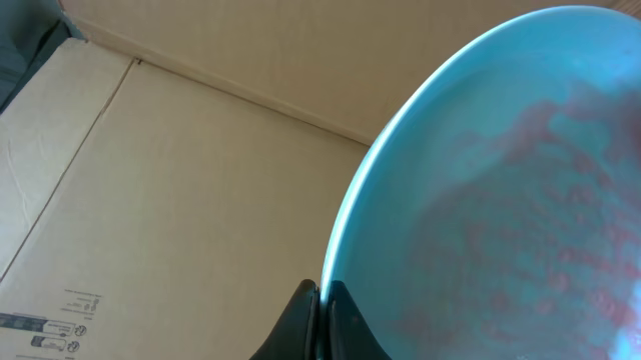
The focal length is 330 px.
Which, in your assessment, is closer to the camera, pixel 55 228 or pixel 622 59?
pixel 622 59

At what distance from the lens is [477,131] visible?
0.391 ft

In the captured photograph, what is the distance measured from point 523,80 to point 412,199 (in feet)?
0.205

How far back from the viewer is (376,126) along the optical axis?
30.93 inches

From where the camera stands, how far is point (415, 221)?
0.115 metres

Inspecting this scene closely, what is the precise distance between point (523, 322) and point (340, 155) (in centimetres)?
73.8

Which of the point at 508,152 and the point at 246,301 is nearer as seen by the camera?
the point at 508,152

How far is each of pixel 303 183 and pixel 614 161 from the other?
671mm

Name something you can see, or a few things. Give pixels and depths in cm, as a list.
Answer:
- light blue plate (501, 200): 12.9 cm

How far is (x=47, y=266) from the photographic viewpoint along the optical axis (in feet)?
1.759

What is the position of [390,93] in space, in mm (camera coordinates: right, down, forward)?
(139, -179, 665)

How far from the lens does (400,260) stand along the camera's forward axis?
11.3 cm

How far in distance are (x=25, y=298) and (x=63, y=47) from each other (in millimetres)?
499

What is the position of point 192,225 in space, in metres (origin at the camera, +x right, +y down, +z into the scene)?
(-0.260, 0.090, 0.653)

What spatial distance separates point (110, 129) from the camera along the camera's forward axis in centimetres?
65.3

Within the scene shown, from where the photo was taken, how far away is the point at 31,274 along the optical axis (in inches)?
20.67

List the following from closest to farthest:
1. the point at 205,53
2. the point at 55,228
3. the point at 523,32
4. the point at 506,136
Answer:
the point at 523,32 → the point at 506,136 → the point at 55,228 → the point at 205,53

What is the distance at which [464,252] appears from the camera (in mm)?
124
